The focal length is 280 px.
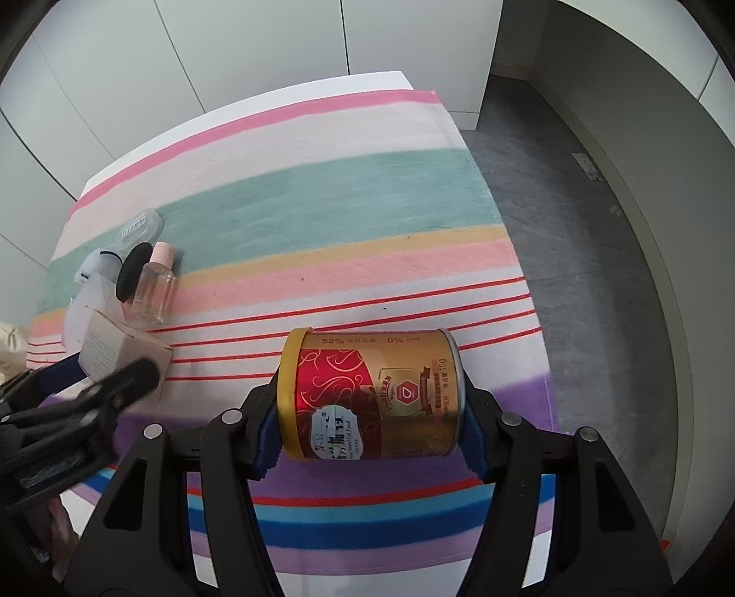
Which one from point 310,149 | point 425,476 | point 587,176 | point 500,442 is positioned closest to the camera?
point 500,442

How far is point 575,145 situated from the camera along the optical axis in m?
0.853

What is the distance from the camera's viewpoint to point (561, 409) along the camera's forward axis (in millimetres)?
533

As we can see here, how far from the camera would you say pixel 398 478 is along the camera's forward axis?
134 millimetres

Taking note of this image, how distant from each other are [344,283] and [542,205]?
2.762 feet

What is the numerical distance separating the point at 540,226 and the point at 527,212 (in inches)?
2.30

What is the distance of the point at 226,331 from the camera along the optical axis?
6.68 inches

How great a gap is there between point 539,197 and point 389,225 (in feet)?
2.683

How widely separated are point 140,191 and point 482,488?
0.431 m

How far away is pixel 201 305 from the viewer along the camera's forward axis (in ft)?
0.585

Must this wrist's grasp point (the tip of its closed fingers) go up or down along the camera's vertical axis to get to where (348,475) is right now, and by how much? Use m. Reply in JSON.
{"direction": "down", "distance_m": 0.064}

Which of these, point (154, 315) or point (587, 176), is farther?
point (587, 176)

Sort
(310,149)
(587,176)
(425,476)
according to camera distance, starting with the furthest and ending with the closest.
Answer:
1. (587,176)
2. (310,149)
3. (425,476)

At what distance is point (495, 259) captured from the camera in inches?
7.09

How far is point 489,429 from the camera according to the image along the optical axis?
0.076 meters

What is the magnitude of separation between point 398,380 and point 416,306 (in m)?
0.083

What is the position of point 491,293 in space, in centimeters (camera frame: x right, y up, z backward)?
(8.0, 0.2, -17.1)

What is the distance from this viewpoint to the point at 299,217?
202mm

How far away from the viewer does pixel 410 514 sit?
0.412ft

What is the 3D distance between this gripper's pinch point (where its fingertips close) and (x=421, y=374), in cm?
4.0

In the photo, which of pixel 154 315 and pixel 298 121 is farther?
pixel 298 121

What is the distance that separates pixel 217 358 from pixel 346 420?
0.117 m

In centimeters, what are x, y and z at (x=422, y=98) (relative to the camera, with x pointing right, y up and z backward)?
(6.2, 22.6, -25.9)

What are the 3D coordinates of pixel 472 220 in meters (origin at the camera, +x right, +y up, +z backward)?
(0.077, 0.056, -0.192)

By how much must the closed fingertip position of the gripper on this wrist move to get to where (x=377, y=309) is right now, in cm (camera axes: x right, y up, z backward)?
(0.5, 2.9, -4.2)

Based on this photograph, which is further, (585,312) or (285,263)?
(585,312)

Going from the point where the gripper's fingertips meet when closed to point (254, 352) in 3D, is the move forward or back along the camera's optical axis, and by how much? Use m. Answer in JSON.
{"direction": "forward", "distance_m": 0.035}
